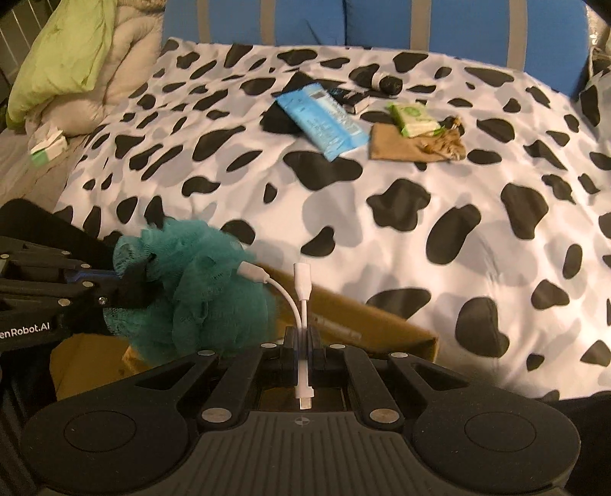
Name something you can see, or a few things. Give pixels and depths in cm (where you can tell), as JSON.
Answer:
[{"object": "green pack", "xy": [414, 118], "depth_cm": 35.1}, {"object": "cow-print blanket", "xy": [382, 229], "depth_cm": 29.1}, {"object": "blue wipes pack", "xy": [323, 118], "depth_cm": 36.0}, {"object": "brown pouch", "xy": [397, 147], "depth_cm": 33.7}, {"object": "open cardboard box", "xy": [382, 324], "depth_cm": 23.3}, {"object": "short white cable adapter", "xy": [302, 298]}]

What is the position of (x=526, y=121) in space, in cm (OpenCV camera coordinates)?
(38.1, -24.4, 32.8)

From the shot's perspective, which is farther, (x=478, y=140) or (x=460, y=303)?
(x=478, y=140)

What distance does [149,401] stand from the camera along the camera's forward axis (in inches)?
2.25

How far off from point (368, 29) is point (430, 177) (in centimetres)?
47.9

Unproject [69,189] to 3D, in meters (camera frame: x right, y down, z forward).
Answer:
(-0.541, -0.177, 0.486)

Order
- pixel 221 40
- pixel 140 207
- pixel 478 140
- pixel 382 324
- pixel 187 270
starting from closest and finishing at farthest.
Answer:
pixel 187 270, pixel 382 324, pixel 478 140, pixel 140 207, pixel 221 40

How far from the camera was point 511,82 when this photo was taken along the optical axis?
0.36 metres

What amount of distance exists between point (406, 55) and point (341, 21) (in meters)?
0.19

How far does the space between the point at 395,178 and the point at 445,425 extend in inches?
12.14

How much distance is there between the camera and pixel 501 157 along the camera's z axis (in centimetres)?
29.3

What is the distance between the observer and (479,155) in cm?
30.9

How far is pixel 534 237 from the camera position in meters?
0.23

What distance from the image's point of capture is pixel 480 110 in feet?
1.23

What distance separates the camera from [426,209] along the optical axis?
0.936ft

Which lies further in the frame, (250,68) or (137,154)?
(250,68)

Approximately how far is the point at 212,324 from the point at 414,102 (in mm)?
472

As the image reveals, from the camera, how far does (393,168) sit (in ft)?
1.07
